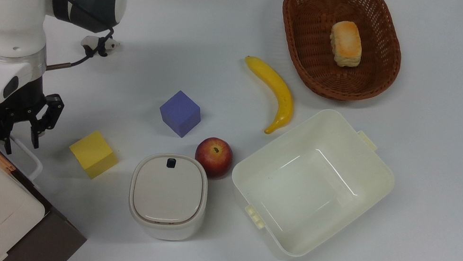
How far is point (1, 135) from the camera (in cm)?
68.6
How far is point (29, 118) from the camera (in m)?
0.683
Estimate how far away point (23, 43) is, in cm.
55.6
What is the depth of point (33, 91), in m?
0.629
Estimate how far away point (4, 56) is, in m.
0.559
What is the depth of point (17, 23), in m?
0.527
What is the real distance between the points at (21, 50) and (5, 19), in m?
0.050
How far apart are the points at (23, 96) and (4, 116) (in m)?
0.070
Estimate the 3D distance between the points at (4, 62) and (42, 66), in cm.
5.6
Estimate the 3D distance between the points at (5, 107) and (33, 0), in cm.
18.7
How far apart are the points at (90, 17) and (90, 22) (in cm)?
1.0
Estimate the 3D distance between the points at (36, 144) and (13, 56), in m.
0.228
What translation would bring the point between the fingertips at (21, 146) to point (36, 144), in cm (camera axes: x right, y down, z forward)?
2.6, -0.2, 0.1
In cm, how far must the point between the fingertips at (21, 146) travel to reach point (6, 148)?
3.2
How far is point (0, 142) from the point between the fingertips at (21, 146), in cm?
4.5
